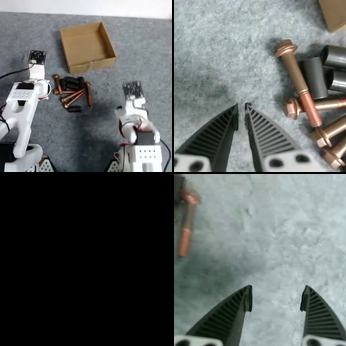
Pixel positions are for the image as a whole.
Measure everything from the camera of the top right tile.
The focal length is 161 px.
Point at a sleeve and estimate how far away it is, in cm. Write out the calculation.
Pixel: (314, 77)
Edge pixels: (309, 58), (318, 98)
Size in the image = sqrt((318 - 309)^2 + (98 - 58)^2) = 41 px
True size: about 3.4 cm
Distance = focal length * true size / size in the image = 161 * 3.4 / 41 = 13.4 cm
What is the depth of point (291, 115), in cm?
13.7
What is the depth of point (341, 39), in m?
0.148
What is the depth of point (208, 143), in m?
0.092
